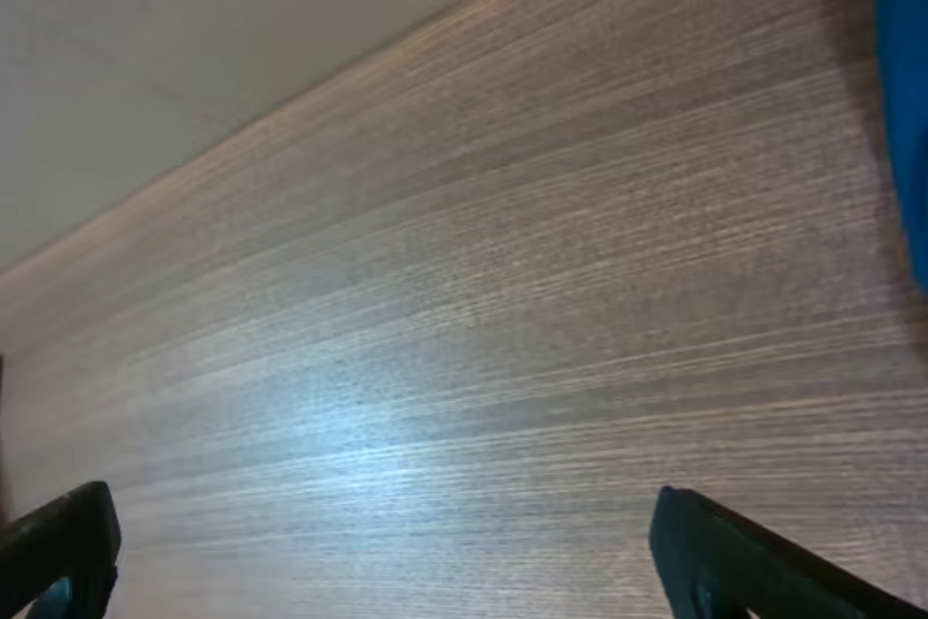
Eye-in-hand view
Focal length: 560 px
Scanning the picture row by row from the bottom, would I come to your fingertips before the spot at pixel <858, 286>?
yes
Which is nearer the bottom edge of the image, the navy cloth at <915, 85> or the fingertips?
the fingertips
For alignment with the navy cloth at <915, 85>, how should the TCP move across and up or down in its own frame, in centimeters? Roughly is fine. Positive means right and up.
18, 6
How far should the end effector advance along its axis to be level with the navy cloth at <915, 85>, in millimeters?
132
